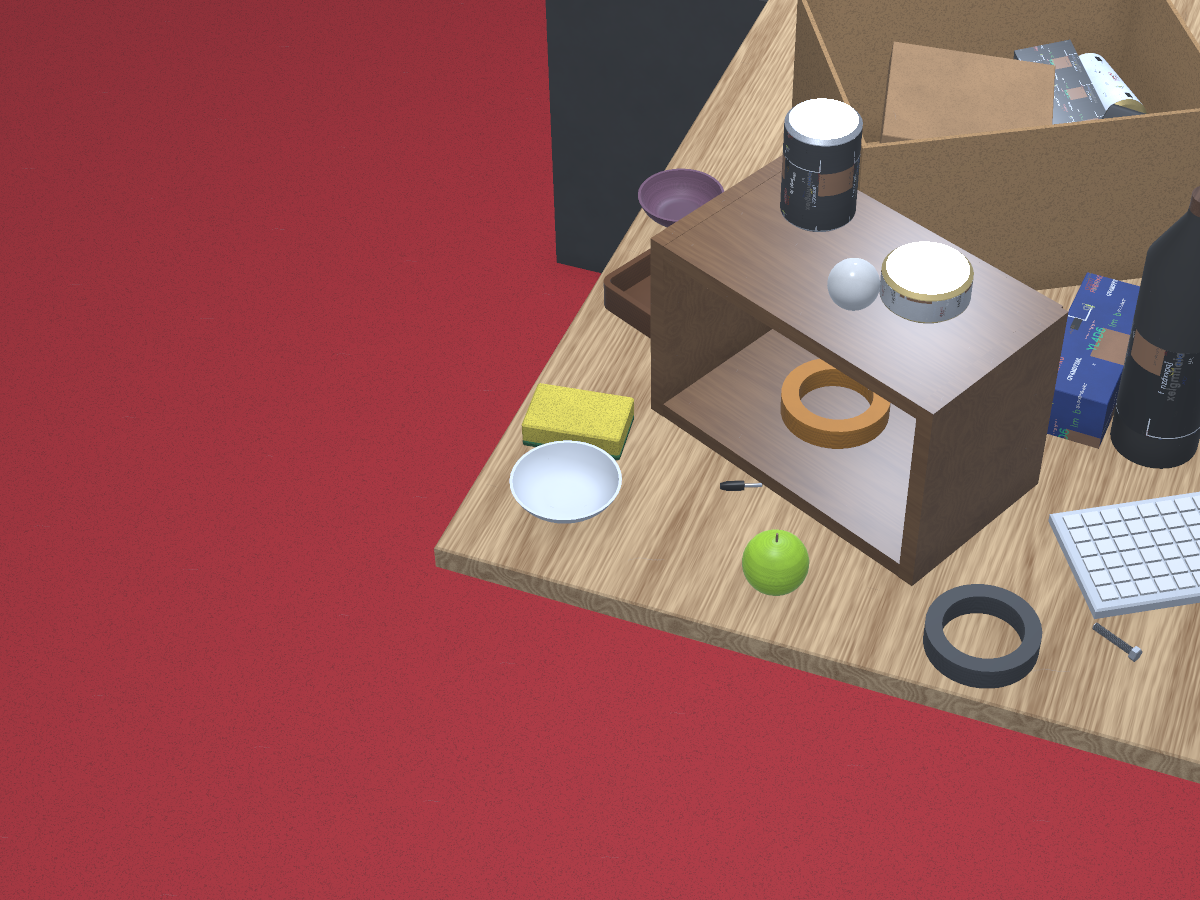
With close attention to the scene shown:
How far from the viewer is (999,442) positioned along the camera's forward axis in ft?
6.612

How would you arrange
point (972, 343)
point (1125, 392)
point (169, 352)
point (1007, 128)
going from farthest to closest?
point (169, 352)
point (1007, 128)
point (1125, 392)
point (972, 343)

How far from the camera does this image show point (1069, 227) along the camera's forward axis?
2.292 meters

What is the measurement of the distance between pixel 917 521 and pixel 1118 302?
42.0 centimetres

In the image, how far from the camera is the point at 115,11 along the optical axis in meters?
4.432

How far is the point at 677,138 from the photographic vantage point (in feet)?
11.547

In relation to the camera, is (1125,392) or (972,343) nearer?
(972,343)

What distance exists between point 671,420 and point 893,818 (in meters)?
0.967

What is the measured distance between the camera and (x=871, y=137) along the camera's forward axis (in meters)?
2.539

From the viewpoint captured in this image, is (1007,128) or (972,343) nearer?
(972,343)

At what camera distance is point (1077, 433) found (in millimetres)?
2167

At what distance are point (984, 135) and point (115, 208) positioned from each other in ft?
7.195

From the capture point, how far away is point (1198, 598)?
201.0 cm

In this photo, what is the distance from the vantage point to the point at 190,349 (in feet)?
12.031

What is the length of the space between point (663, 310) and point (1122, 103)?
625mm

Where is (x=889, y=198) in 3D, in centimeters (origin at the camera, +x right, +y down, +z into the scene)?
(30.2, -26.2, 222.5)

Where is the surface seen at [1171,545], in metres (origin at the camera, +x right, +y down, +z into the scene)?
(0.549, 0.092, 2.048)
